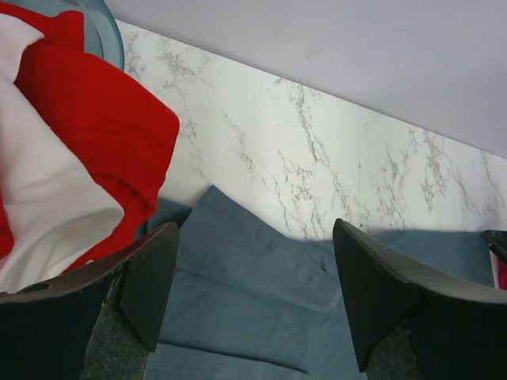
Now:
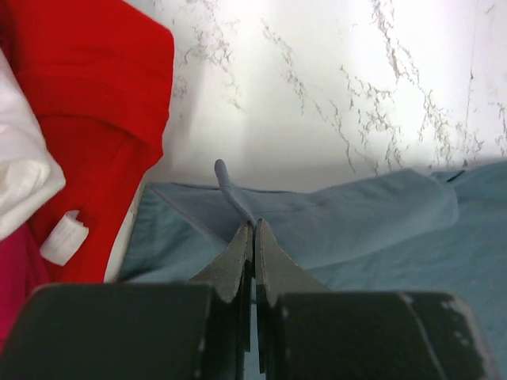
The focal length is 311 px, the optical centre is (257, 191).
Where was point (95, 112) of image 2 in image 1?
[118, 172]
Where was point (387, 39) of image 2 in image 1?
[308, 134]
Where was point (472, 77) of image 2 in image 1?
[360, 166]
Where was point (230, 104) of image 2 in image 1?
[195, 172]
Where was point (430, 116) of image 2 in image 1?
[337, 191]
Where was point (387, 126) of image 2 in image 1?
[311, 196]
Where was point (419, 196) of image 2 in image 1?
hidden
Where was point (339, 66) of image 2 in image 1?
[277, 150]
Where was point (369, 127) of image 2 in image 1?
[299, 196]
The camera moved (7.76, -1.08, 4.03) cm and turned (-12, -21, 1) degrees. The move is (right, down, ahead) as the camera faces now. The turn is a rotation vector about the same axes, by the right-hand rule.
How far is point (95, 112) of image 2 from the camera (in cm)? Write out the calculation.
In image 1: (118, 172)
Lens distortion: small
With the camera's turn undone = (118, 172) rotated by (12, 21, -1) degrees = (237, 110)
Shift in x = 237 - 95 = 142 px
Pixels from centre = 237 - 257 = -20 px
Depth = (focal length · move right - pixels from centre · move ahead) / shift = (311 · 7.76 - (-20) · 4.03) / 142 = (2413.36 - (-80.6)) / 142 = 2493.96 / 142 = 17.6 cm
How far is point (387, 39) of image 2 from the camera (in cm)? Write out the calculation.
In image 1: (308, 134)
Lens distortion: small
With the camera's turn undone = (308, 134) rotated by (12, 21, -1) degrees = (446, 45)
Shift in x = 446 - 387 = 59 px
Pixels from centre = 446 - 257 = 189 px
Depth = (focal length · move right - pixels from centre · move ahead) / shift = (311 · 7.76 - 189 · 4.03) / 59 = (2413.36 - 761.67) / 59 = 1651.69 / 59 = 28.0 cm
